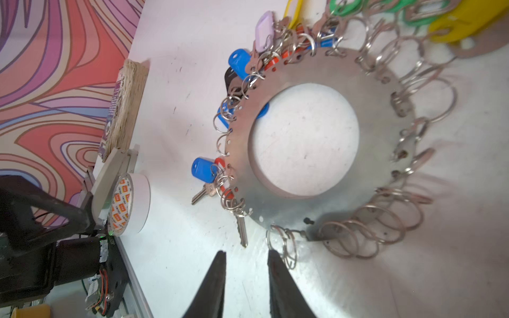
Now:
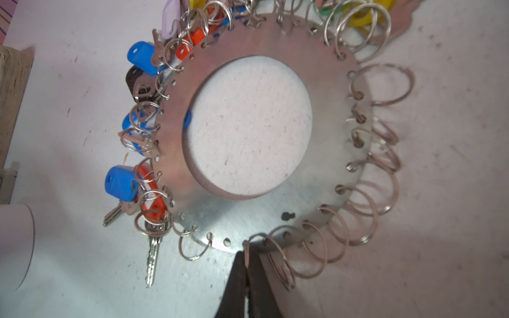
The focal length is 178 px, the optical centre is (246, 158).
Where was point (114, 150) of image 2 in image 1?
[209, 140]
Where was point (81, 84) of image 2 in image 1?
[183, 87]
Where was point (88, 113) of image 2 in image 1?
[189, 110]
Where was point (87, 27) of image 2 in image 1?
[188, 42]
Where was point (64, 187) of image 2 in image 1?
[171, 165]
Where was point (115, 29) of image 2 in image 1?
[210, 43]
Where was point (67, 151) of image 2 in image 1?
[173, 138]
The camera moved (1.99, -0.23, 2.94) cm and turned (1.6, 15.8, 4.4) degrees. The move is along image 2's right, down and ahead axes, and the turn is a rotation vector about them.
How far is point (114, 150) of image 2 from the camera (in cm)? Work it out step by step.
Same point in image 1: (209, 140)
Lens distortion: small
Corrected for the turn = (209, 140) rotated by (-1.6, -15.8, -4.4) degrees = (152, 149)
Parallax in x = 152 - 114 = 38 px
Pixels from centre = 152 - 246 = -94 px
Depth = (focal length · move right - pixels from centre · move ahead) / parallax = (178 · 1.99 - (-94) · 2.94) / 38 = (354.22 - (-276.36)) / 38 = 630.58 / 38 = 16.6 cm
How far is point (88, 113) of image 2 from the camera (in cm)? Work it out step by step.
Same point in image 1: (189, 110)
Lens distortion: small
Corrected for the turn = (189, 110) rotated by (-1.6, -15.8, -4.4) degrees = (125, 116)
Parallax in x = 125 - 88 = 37 px
Pixels from centre = 125 - 246 = -121 px
Depth = (focal length · move right - pixels from centre · move ahead) / parallax = (178 · 1.99 - (-121) · 2.94) / 37 = (354.22 - (-355.74)) / 37 = 709.96 / 37 = 19.2 cm
